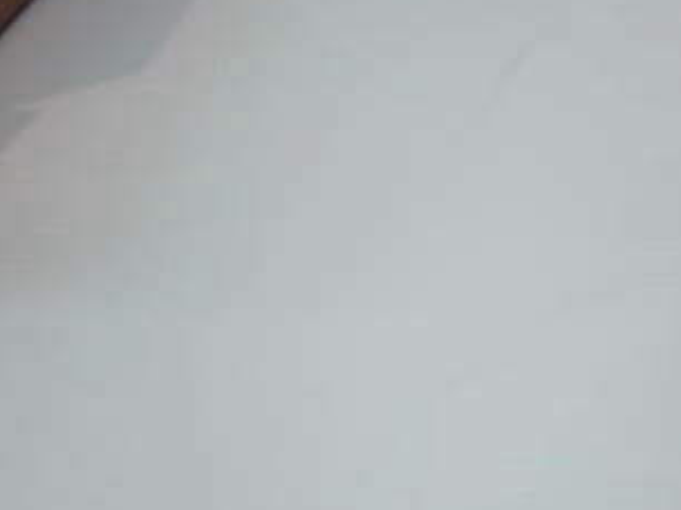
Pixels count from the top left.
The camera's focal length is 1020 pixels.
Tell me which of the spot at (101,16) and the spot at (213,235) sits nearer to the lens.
the spot at (213,235)
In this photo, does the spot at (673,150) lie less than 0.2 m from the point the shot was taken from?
no
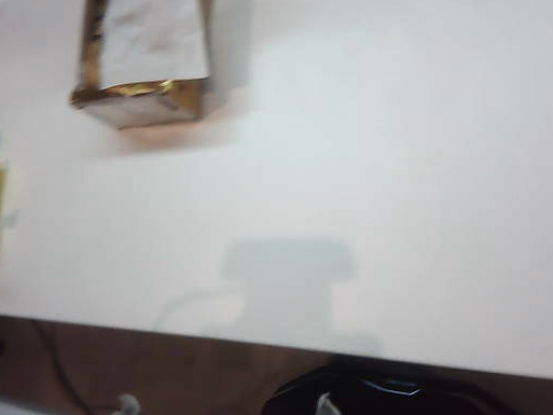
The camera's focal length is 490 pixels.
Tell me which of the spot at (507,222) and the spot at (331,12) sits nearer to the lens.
the spot at (507,222)
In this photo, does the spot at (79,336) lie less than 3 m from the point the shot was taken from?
yes
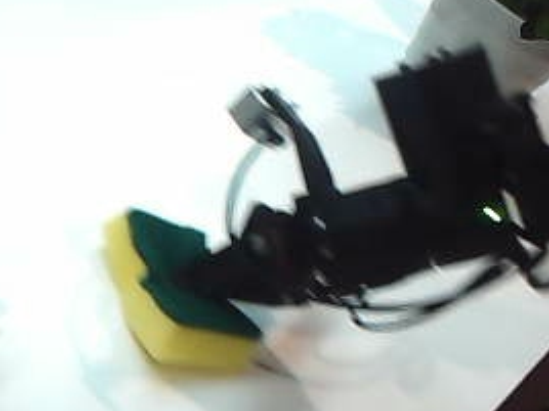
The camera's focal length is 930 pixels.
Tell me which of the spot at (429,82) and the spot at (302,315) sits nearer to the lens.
the spot at (429,82)
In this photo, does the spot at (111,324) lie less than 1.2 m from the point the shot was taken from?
yes
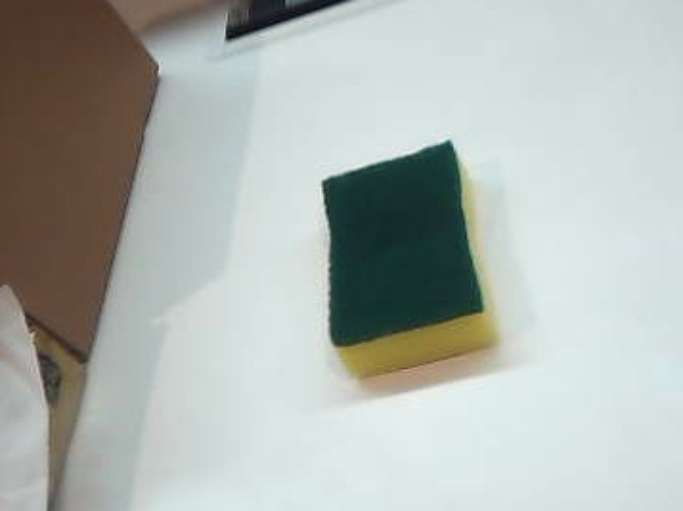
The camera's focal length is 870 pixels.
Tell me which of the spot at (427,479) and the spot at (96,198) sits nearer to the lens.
the spot at (427,479)
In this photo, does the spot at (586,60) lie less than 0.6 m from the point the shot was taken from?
yes
